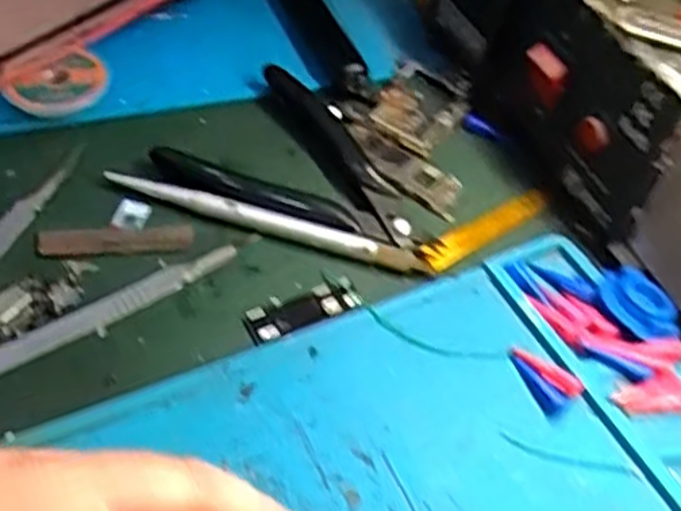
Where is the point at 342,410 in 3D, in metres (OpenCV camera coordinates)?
(0.001, 0.052, 0.291)

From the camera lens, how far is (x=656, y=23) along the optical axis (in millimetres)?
305

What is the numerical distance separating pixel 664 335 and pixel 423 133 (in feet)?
0.454

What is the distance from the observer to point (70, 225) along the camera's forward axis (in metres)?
0.334

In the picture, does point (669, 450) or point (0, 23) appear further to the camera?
point (0, 23)

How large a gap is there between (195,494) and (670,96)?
20.1cm

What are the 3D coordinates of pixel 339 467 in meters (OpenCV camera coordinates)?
(0.000, 0.068, 0.277)

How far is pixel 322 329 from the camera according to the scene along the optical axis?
0.313 meters

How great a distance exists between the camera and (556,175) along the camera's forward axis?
0.353 m

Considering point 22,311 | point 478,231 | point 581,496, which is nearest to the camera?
point 581,496

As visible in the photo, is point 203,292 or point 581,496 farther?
point 203,292

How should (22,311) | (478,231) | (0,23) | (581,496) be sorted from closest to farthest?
(581,496), (22,311), (478,231), (0,23)

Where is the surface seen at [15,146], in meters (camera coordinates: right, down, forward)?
(-0.134, -0.045, 0.358)

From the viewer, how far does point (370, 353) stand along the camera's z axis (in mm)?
306

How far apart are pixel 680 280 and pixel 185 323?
0.607ft

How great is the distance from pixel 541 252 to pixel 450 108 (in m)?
0.086

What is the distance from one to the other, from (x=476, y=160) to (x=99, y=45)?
0.169m

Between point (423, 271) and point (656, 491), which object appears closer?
point (656, 491)

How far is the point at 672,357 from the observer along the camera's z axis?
0.303 m

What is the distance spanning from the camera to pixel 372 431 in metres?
0.286

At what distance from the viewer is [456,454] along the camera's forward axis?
285mm

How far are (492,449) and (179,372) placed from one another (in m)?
0.109

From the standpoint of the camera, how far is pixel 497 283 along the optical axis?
330mm
